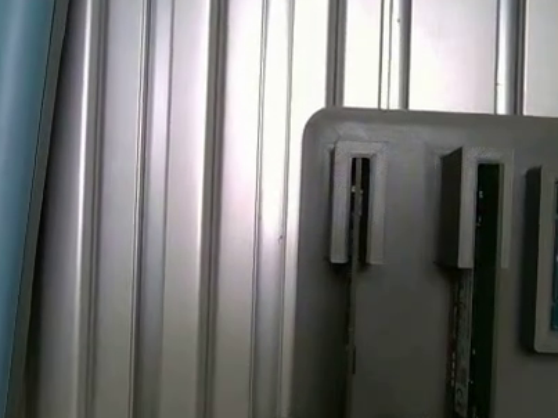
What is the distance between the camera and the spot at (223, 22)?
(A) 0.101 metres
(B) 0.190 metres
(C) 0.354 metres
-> (B)
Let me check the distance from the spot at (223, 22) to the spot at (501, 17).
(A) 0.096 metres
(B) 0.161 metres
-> (A)
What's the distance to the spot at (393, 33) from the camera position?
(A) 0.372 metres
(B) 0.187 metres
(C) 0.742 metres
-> (B)
